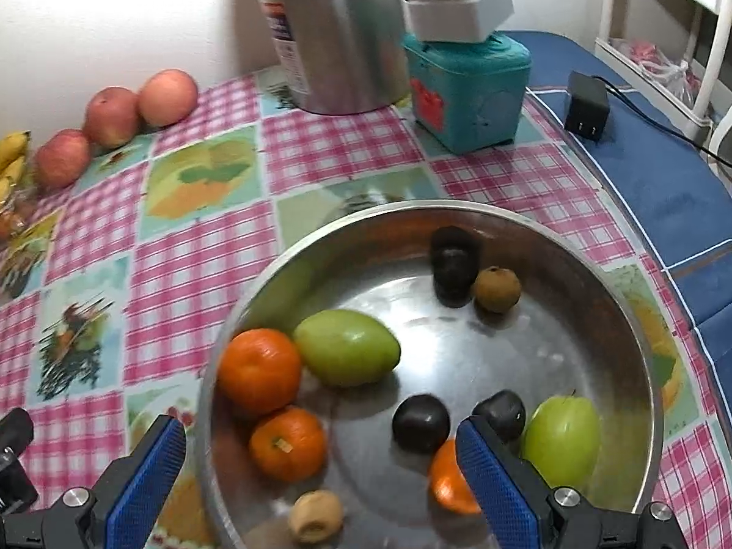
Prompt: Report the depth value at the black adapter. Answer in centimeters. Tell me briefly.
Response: Maybe 21.7 centimetres.

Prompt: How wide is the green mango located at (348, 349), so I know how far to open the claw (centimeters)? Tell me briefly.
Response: Looks like 4.1 centimetres.

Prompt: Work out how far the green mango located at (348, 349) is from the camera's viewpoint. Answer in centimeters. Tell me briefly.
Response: 16.9 centimetres from the camera.

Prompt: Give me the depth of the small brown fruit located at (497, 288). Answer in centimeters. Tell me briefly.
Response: Looks like 18.1 centimetres.

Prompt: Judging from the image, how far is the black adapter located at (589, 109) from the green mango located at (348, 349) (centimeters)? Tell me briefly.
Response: Approximately 29.1 centimetres.

